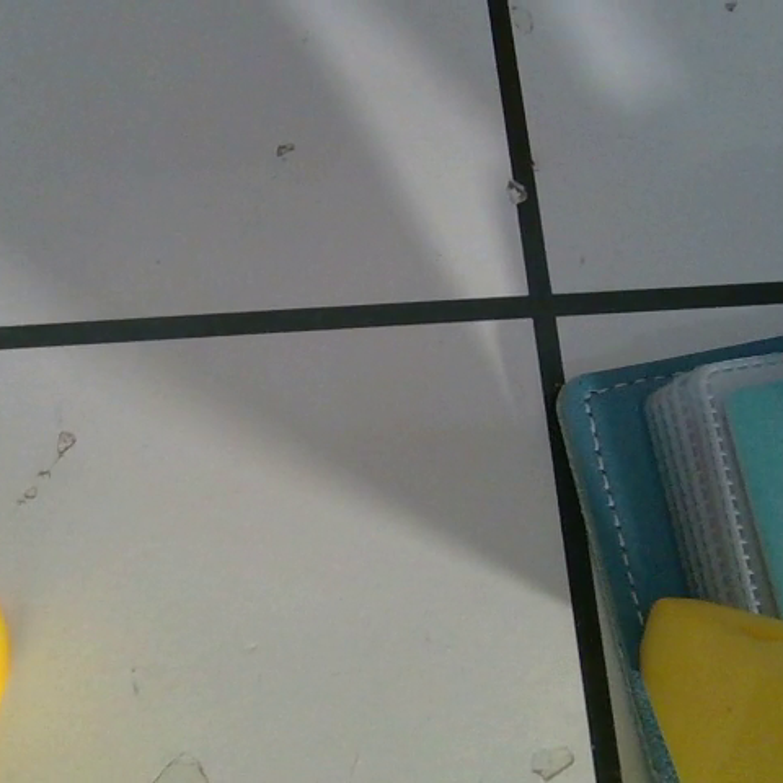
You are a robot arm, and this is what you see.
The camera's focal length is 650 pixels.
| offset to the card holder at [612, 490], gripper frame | 0.045 m to the right, 0.015 m up, 0.014 m forward |
